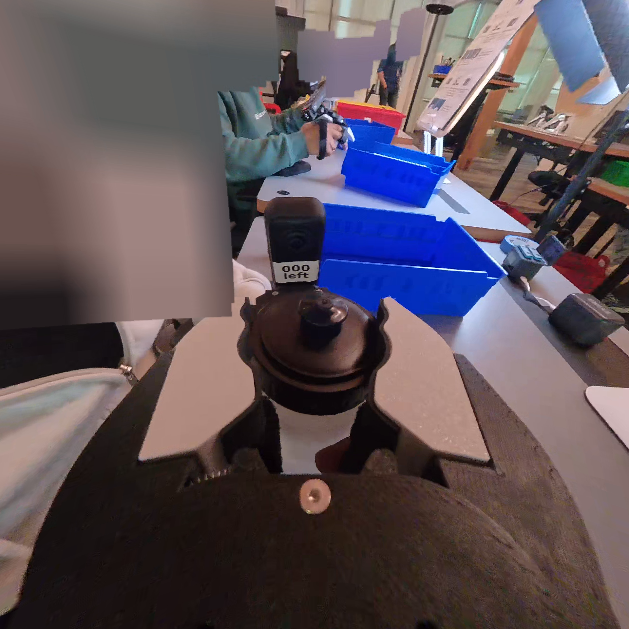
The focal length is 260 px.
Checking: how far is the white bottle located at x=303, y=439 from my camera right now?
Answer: ~28.7 cm
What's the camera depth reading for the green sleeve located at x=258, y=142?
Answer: ~77.5 cm
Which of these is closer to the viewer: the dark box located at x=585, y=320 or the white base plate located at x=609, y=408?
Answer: The white base plate
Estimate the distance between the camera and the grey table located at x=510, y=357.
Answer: ~41.4 cm
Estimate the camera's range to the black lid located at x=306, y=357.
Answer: ~10.9 cm
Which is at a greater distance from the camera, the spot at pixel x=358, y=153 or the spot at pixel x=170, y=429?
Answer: The spot at pixel x=358, y=153
